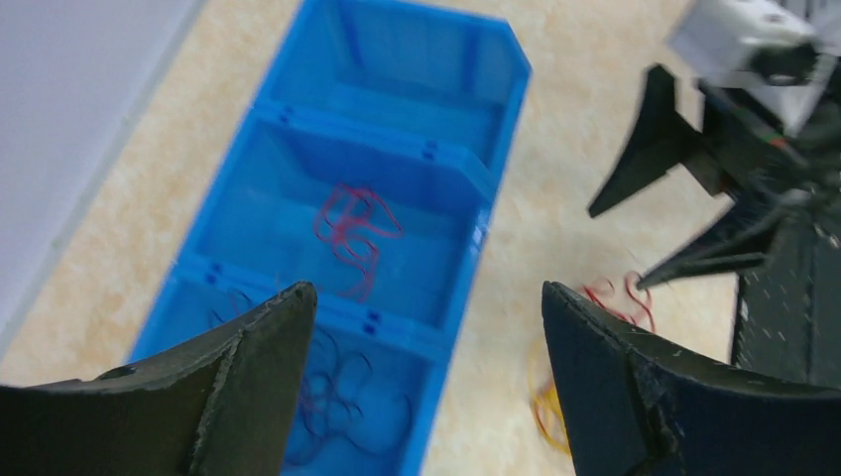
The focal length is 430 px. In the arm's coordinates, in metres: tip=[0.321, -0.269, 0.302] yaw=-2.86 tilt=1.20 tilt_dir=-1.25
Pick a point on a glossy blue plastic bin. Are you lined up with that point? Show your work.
Glossy blue plastic bin: pixel (384, 113)
Going straight down, the gripper lands at: (456, 347)
Error right in the image ≈ -0.080 m
Error up in the image ≈ 0.273 m
Image right, in the arm's axes = (cos(yaw), sin(yaw)) = (cos(-2.86), sin(-2.86)) = (-0.961, -0.278)
Image up, in the arm's axes = (-sin(yaw), cos(yaw)) = (0.278, -0.961)
Move = error right × image right + error up × image up = -0.080 × (-0.961, -0.278) + 0.273 × (0.278, -0.961) = (0.153, -0.240) m
Target = tip + move = (0.321, -0.269) + (0.153, -0.240) = (0.474, -0.509) m
Length of the move = √(0.153² + (-0.240)²) = 0.285 m
Lined up (within 0.02 m)? 0.285 ≥ 0.02, so no
